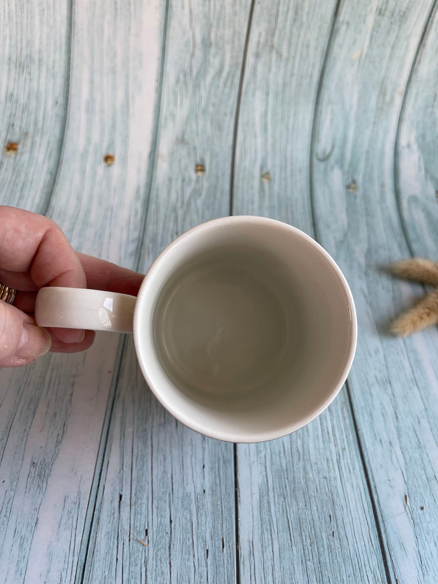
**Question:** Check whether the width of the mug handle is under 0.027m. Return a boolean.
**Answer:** true

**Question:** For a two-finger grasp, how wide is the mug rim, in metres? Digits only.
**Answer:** 0.077

